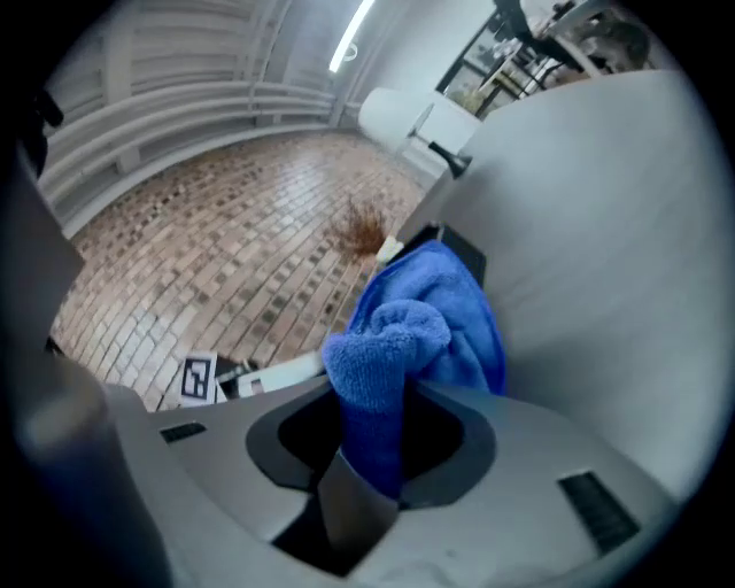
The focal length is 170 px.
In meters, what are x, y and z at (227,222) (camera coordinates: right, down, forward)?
(-0.666, -0.329, 0.658)

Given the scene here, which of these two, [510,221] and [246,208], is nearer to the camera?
[510,221]

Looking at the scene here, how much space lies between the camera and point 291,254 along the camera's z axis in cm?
72.7

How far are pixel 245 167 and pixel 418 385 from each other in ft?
4.953

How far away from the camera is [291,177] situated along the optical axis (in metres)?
1.026

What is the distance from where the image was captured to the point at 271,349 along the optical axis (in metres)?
0.515

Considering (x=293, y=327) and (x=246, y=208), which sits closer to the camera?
(x=293, y=327)

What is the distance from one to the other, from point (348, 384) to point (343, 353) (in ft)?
0.053

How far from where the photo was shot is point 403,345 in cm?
8.5

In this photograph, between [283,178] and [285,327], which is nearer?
[285,327]

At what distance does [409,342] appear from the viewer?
8.8 centimetres

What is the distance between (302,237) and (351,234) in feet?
1.336

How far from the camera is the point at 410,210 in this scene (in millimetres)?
1494

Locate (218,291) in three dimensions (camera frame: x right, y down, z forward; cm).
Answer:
(-54.4, -0.1, 51.6)

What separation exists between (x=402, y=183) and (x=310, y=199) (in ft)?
4.446

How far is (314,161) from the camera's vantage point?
1280 mm

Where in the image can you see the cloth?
(425, 309)

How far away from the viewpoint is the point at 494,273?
0.167 m
